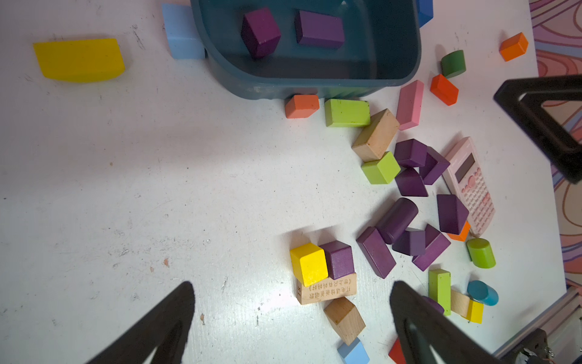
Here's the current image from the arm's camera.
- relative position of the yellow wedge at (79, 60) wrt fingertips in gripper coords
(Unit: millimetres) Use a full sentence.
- The arm brings its fingertips to the yellow wedge at (79, 60) by translating the gripper 169 millimetres to the left, 94 millimetres up and 122 millimetres forward.
